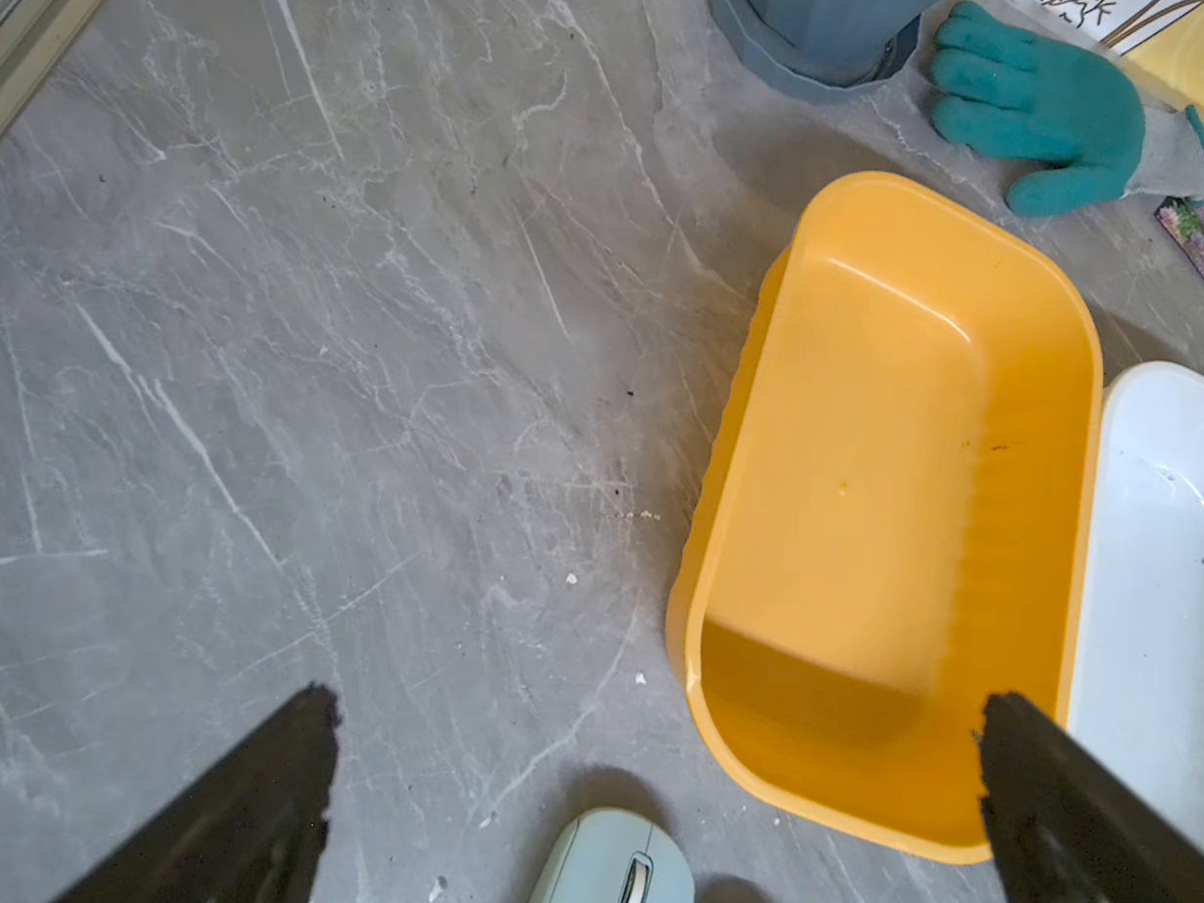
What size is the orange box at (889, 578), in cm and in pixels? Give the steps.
Physical size ≈ 24.7 cm
Endpoints: (817, 820), (996, 227)
Size in the image = √((996 − 817)² + (820 − 227)²) = 619 px
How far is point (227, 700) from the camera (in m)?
0.243
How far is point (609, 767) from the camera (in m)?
0.273
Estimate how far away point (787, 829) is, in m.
0.287
